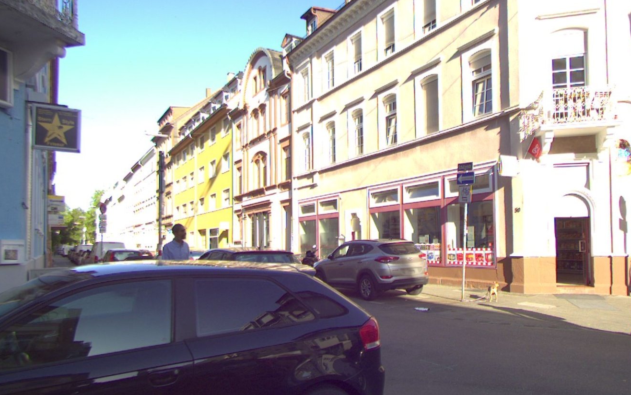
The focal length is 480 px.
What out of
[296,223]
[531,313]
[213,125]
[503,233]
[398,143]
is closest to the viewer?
[531,313]

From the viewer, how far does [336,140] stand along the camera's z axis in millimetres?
22594

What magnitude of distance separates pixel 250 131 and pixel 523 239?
22.7 m

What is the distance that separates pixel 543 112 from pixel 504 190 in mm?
2361

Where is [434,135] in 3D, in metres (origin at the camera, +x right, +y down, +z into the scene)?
(4.20, -2.10, 16.74)

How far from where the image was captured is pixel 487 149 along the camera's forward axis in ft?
47.9

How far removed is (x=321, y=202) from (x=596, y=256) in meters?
13.5

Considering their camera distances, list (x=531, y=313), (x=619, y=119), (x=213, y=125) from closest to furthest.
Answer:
(x=531, y=313) → (x=619, y=119) → (x=213, y=125)

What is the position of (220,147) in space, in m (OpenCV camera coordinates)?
(-7.56, -3.83, 38.63)

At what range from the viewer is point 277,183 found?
92.2 ft

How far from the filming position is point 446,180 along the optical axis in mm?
16078

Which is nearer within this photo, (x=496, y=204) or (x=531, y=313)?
(x=531, y=313)

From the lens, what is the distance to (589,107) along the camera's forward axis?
12.6 m

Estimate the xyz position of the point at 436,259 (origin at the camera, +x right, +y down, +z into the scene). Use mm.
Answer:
(4228, 2096, 16380)

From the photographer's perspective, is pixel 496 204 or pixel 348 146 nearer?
pixel 496 204

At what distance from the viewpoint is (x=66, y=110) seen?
8084 mm

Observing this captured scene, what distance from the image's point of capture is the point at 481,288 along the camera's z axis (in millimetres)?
13895

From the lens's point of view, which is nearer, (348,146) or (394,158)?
(394,158)

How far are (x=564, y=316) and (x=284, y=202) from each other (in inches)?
773

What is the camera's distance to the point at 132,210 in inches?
3182

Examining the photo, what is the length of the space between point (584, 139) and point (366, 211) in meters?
9.18

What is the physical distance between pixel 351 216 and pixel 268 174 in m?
9.72

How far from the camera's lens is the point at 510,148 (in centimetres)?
1386
